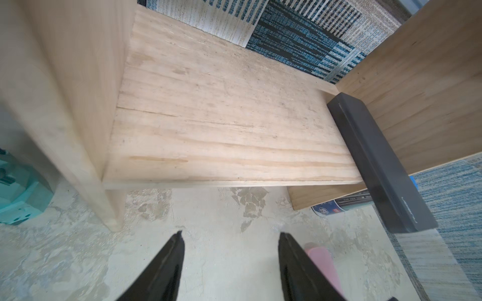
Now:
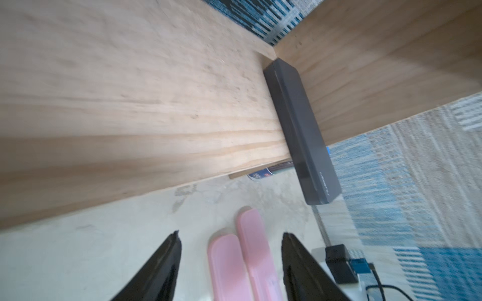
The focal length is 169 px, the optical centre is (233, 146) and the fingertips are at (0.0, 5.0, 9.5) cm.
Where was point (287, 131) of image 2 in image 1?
[357, 154]
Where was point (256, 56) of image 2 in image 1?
[320, 93]
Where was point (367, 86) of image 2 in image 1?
[452, 109]
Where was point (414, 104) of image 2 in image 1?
out of view
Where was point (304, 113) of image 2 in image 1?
[375, 138]
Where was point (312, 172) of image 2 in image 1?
[391, 196]
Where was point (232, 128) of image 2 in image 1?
[303, 147]
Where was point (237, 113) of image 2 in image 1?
[306, 137]
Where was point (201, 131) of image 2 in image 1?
[280, 147]
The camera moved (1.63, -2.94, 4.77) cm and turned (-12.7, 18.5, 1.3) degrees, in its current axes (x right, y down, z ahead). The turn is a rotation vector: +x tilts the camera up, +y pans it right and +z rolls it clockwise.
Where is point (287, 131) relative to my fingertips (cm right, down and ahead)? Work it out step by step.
In image 1: (357, 154)
Lens distortion: small, but non-square pixels can throw off triangulation
Depth by eye ≈ 23.2 cm
Right of the camera ≈ 7.5 cm
Down from the camera ≈ -1.9 cm
Offset = (right, down, depth) - fingertips = (7.5, -1.9, 23.2) - (0.0, 5.0, 9.5) = (7.5, -6.9, 13.7) cm
Between the fingers? no
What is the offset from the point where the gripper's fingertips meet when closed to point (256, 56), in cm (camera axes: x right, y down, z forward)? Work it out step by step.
In image 1: (320, 93)
Lens distortion: small
With the camera's turn undone = (320, 93) rotated by (12.7, -18.5, -1.3) degrees = (262, 55)
Shift in x = 262 - 256 = 6 px, too small to triangulate
Depth by eye ≈ 26.1 cm
Right of the camera ≈ 3.7 cm
Down from the camera ≈ -13.0 cm
Offset = (right, down, depth) - fingertips = (3.7, -13.0, 26.1) - (0.0, 5.0, 9.5) = (3.7, -18.0, 16.6) cm
Between the fingers? no
